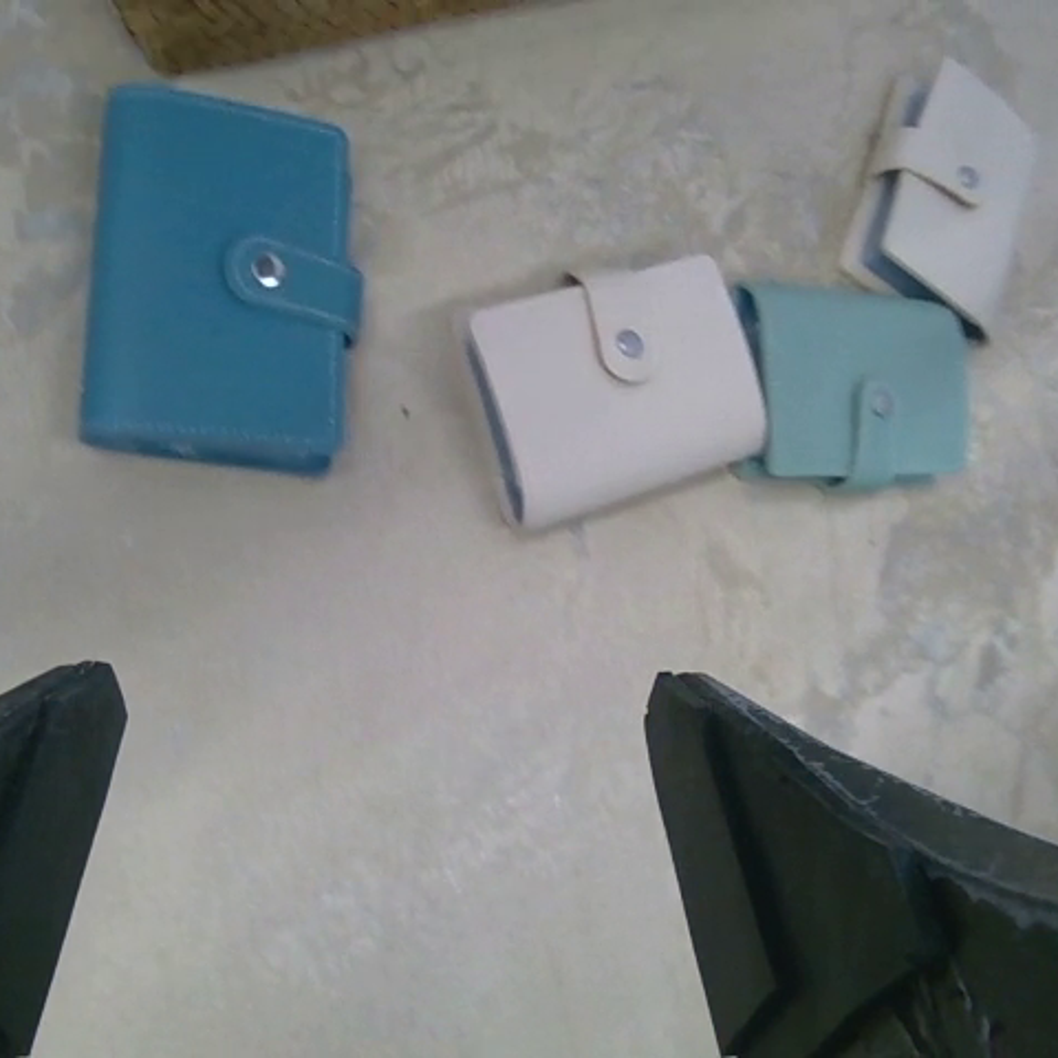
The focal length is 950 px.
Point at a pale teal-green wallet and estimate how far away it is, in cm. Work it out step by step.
Pixel: (860, 353)
Edge pixels: (853, 292), (853, 490)
Size in the image = 490 − 292 = 198 px
Physical size ≈ 7.9 cm
Depth = focal length × physical size / size in the image = 950 × 7.9 / 198 = 37.9 cm
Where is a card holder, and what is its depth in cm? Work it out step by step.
Pixel: (607, 362)
Edge pixels: (573, 276), (647, 491)
Size in the image = √((647 − 573)² + (491 − 276)²) = 227 px
Physical size ≈ 7.8 cm
Depth = focal length × physical size / size in the image = 950 × 7.8 / 227 = 32.6 cm
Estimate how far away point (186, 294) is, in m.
0.271
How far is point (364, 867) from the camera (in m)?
0.297
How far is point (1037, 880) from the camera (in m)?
0.070
